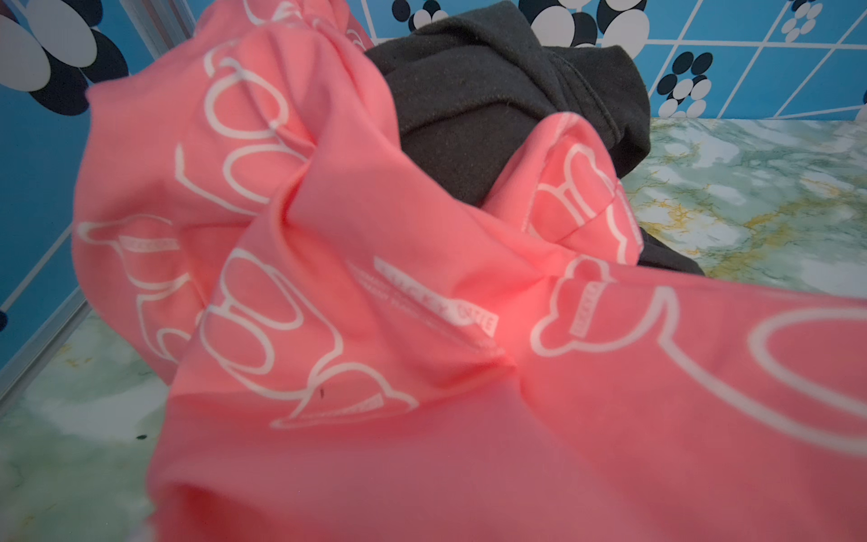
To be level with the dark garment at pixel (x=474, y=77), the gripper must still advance 6.0 centimeters.
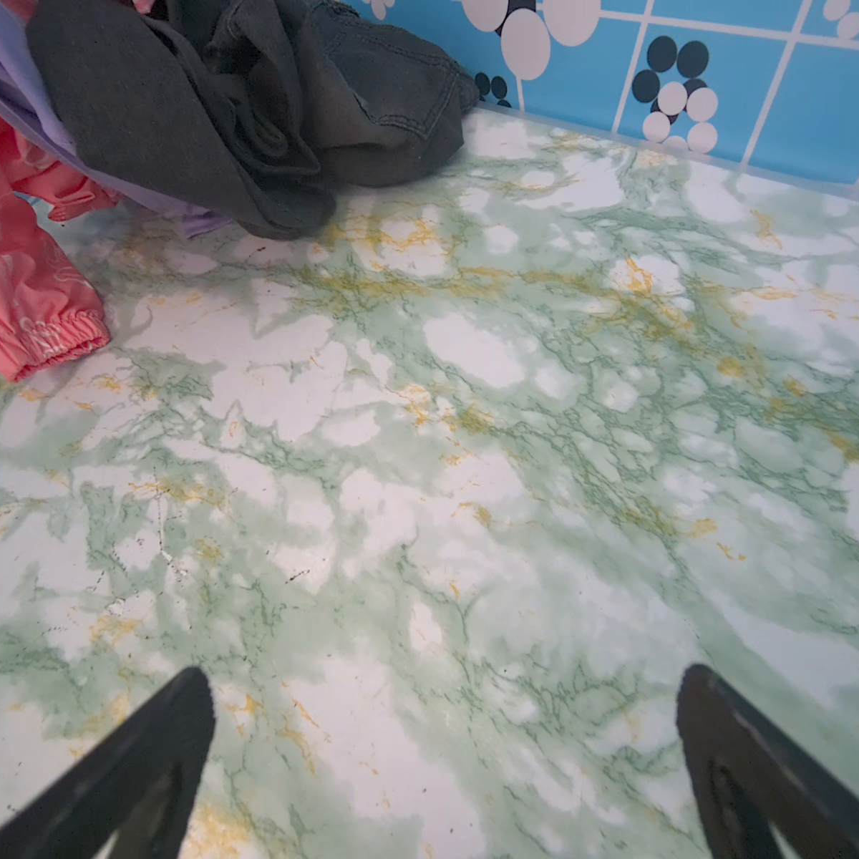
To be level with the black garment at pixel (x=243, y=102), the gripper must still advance 36.2 centimeters.
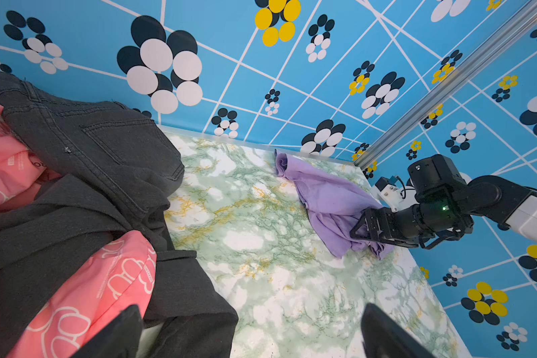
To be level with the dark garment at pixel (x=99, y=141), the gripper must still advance 27.1 centimeters.
